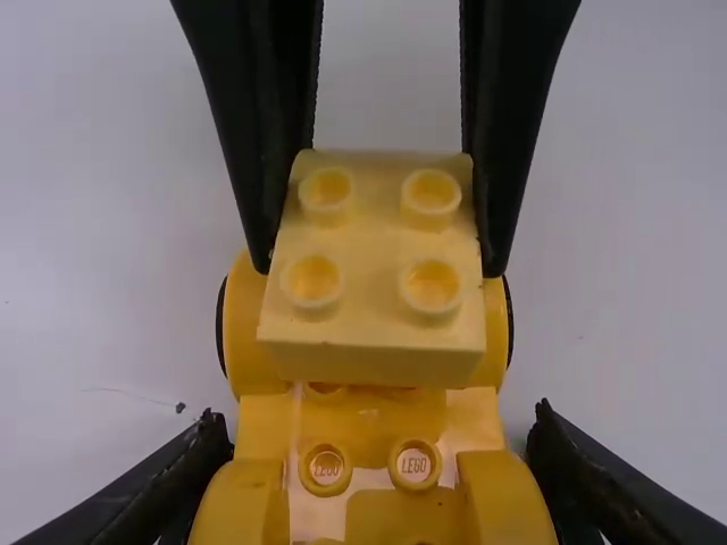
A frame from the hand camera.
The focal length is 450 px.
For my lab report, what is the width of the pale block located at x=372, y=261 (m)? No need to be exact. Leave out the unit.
0.03
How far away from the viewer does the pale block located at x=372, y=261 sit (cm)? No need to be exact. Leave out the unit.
7
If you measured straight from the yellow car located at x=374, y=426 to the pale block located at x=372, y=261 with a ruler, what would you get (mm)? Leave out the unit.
34
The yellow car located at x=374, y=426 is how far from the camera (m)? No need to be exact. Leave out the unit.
0.09
